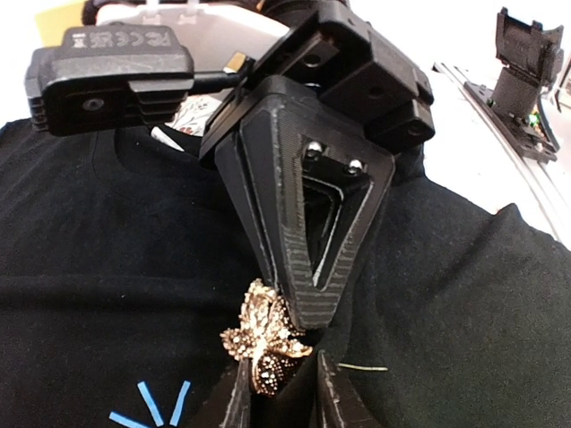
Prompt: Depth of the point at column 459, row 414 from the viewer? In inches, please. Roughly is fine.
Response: 4 in.

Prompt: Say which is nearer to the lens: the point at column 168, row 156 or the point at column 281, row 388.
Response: The point at column 281, row 388.

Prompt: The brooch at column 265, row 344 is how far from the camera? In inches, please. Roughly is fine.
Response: 3 in.

